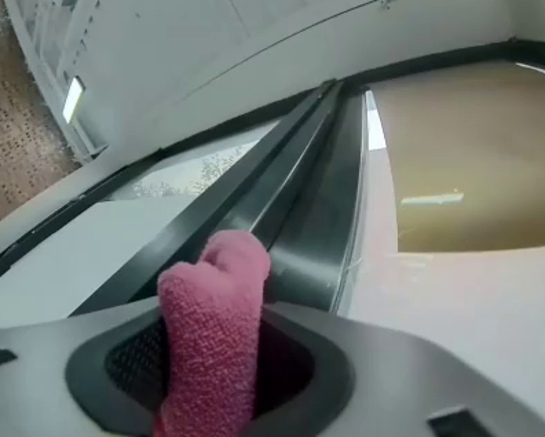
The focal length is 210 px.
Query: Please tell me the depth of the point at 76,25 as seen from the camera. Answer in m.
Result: Somewhere near 0.96 metres.
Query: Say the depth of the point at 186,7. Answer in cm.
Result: Approximately 88 centimetres.
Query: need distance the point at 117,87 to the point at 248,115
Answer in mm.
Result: My estimate is 1687 millimetres.
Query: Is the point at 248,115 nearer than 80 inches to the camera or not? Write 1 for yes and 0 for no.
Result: 1
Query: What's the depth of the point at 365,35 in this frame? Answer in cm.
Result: About 78 centimetres from the camera.
